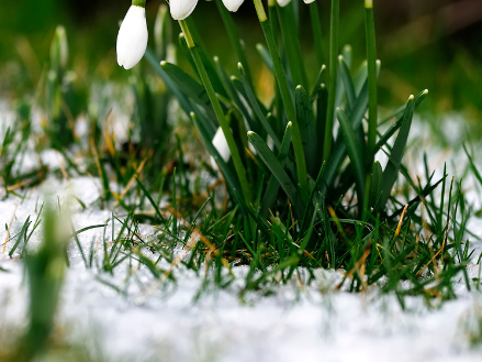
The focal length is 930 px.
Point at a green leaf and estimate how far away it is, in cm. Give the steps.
Position in the image: (396, 153)
Opposite edges: (380, 209), (413, 96)
Size in pixels = sqrt((413 - 380)^2 + (209 - 96)^2) = 118 px
Physical size ≈ 3.9 cm
Distance = focal length * physical size / size in pixels = 930 * 3.9 / 118 = 30.7 cm
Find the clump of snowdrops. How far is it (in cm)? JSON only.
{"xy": [301, 111], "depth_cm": 30.9}
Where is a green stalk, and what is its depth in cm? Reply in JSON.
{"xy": [334, 30], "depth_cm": 29.9}
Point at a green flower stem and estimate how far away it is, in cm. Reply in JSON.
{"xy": [271, 50], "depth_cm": 28.5}
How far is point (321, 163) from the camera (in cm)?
32.6
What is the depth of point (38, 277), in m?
0.231
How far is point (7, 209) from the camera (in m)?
0.329
